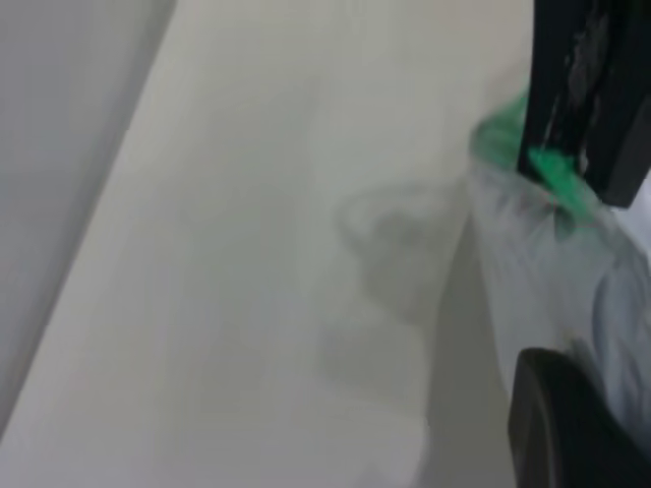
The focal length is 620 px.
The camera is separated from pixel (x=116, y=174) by 0.382 meters.
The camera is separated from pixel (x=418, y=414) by 0.275 meters.
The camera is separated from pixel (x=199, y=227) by 0.348 meters.
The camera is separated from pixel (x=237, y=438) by 0.280 meters.
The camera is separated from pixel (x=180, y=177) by 0.371 meters.
